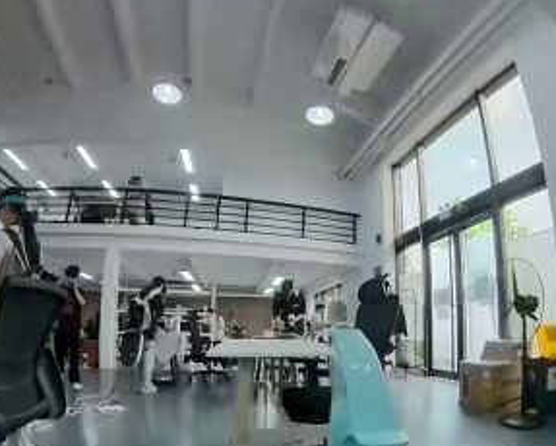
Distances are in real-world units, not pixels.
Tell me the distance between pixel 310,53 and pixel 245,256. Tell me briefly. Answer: Best guess: 13.3 ft.
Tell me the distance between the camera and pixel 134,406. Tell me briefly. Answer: I'd estimate 8.2 ft.
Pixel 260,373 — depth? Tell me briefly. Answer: Maybe 10.1 ft.
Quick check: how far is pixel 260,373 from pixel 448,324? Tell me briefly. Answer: Around 9.7 ft, point to point.
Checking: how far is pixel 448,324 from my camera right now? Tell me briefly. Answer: 12.4 ft, roughly.
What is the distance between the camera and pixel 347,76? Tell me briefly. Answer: 16.4 ft or so.
